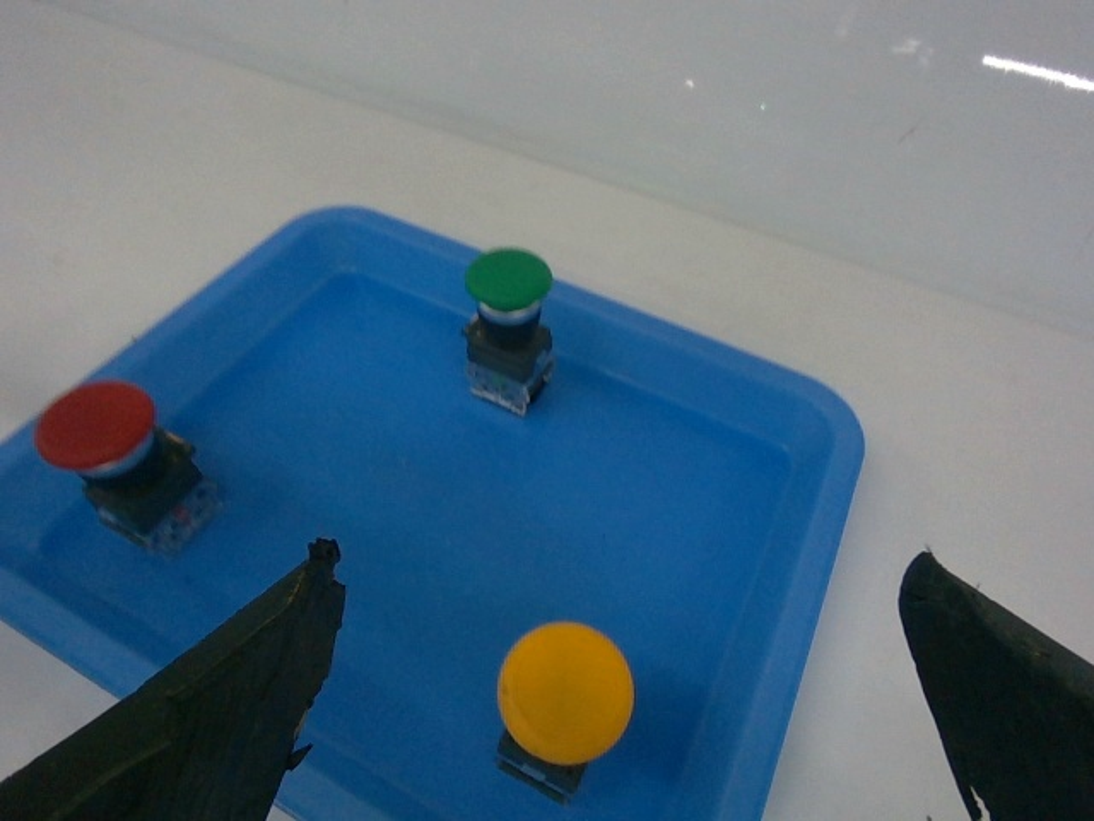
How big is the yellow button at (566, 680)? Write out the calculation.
True size ~ 3.8 cm
Edges: (566, 621), (566, 765)
Size in the image = 765 - 621 = 144 px
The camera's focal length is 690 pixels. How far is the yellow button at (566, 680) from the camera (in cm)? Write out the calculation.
Depth = focal length * true size / size in the image = 690 * 3.8 / 144 = 18.2 cm
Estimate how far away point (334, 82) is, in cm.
56.1
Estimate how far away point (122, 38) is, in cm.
59.0
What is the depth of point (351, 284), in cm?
39.7
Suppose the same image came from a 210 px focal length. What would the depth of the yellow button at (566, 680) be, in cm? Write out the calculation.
Depth = focal length * true size / size in the image = 210 * 3.8 / 144 = 5.5 cm
